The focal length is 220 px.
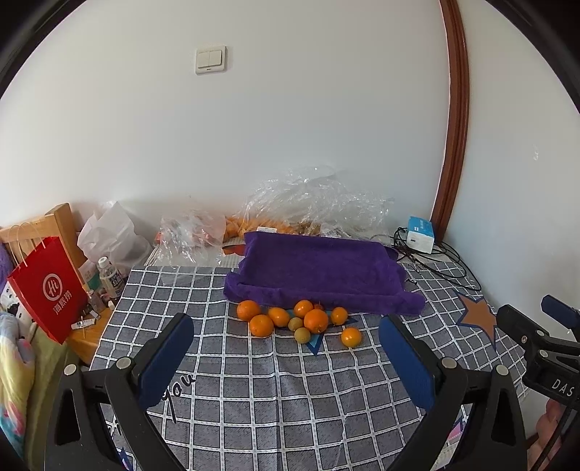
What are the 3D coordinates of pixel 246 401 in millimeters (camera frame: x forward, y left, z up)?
(253, 55, -205)

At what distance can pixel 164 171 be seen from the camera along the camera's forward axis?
582mm

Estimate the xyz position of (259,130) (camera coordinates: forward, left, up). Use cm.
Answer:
(55.2, 7.7, 33.6)

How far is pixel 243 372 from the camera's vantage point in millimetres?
293

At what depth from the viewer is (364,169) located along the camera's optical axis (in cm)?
62.8

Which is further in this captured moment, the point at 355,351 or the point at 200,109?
the point at 200,109

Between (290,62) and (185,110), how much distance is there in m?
0.322

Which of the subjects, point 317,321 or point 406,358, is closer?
point 406,358

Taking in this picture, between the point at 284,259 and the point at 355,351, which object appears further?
the point at 284,259

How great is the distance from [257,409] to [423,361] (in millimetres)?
263

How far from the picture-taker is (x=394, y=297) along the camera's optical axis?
387 mm

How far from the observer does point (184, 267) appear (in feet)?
1.552

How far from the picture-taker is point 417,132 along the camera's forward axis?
0.561 m

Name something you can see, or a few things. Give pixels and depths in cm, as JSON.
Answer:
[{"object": "oranges", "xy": [290, 321], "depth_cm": 36.6}, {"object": "purple towel tray", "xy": [319, 274], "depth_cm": 49.4}, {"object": "desk", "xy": [276, 391], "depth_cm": 26.6}]

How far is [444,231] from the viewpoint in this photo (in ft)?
2.286

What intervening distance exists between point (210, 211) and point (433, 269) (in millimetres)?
682

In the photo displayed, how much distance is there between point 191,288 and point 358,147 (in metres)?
0.591

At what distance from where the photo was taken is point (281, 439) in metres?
0.209
